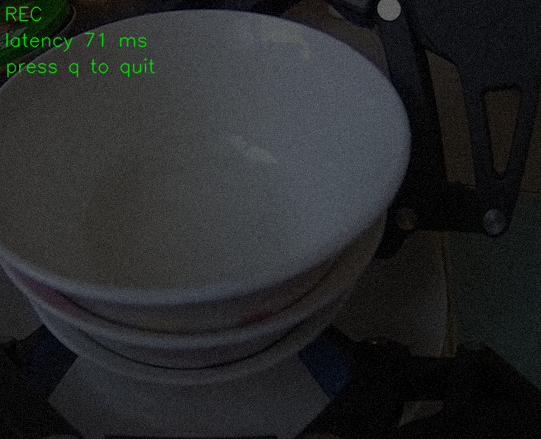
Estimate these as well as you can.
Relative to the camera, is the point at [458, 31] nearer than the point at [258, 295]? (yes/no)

No.

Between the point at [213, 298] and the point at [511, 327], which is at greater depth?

point at [511, 327]

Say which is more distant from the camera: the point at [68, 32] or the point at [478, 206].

point at [68, 32]

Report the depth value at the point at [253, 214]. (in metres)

0.133

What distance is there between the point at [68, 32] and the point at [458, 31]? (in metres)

0.221

